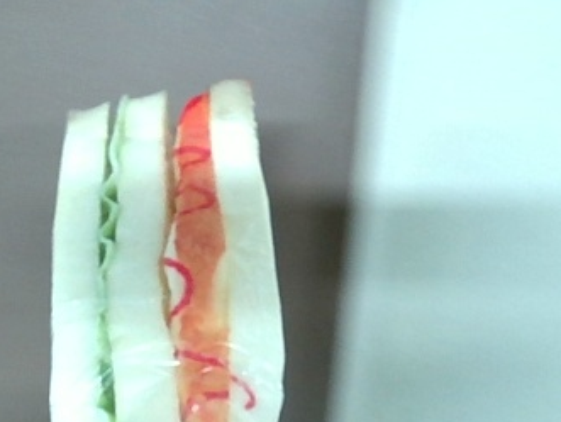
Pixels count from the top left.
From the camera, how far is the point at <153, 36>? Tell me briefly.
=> Estimated at 23.7 centimetres.
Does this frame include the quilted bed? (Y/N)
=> N
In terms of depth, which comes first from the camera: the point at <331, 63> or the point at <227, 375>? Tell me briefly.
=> Closer: the point at <227, 375>
